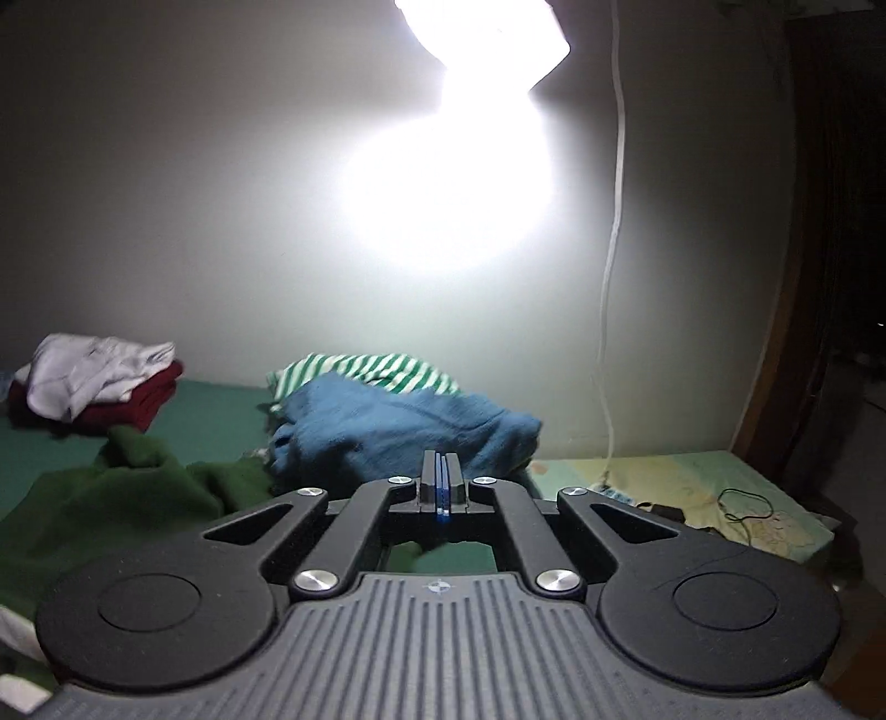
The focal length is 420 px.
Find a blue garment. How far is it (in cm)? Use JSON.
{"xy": [346, 433], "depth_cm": 36.3}
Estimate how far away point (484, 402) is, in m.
0.45
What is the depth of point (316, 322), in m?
0.69
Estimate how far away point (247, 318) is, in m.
0.66
